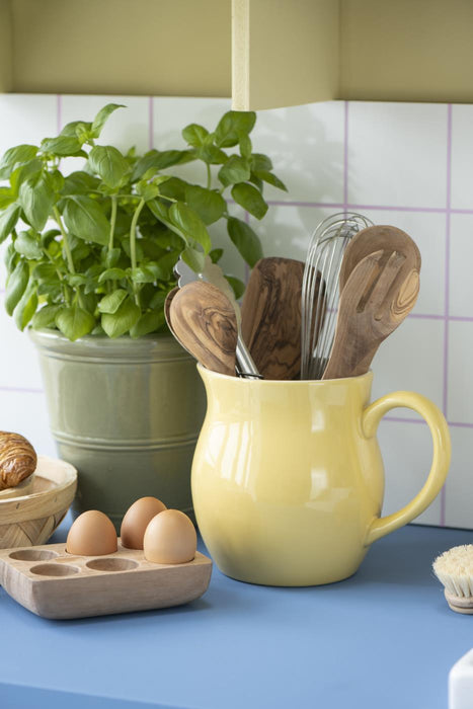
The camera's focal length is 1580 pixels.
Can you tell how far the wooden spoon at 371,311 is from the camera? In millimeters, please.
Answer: Close to 1398 millimeters.
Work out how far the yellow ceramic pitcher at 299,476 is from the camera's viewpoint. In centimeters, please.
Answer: About 139.7 centimeters from the camera.
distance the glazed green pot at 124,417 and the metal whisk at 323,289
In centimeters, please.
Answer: That's roughly 23.5 centimeters.
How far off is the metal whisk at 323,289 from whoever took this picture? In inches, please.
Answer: About 60.2 inches.
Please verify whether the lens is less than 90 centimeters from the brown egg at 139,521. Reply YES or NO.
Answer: NO
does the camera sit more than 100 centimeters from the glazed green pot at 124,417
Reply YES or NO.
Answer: YES
